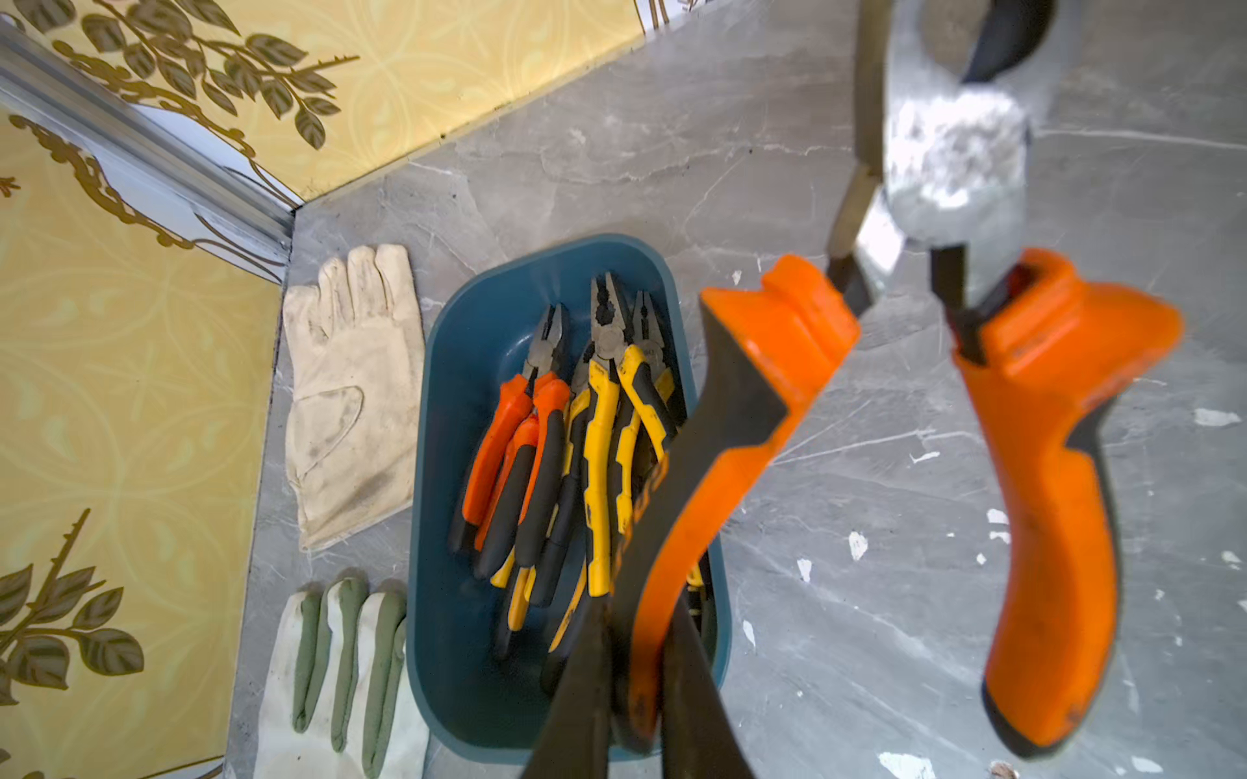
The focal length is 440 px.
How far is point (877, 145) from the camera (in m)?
0.060
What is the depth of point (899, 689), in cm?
20.7
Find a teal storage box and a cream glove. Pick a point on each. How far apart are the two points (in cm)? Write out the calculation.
Teal storage box: at (482, 702), depth: about 22.7 cm
Cream glove: at (352, 320), depth: about 39.3 cm
Offset in the image plane: about 26.9 cm
Depth offset = 39.3 - 22.7 = 16.6 cm
Total distance = sqrt(offset in the image plane^2 + depth offset^2) = sqrt(26.9^2 + 16.6^2) = 31.6 cm
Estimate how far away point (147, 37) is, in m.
0.360
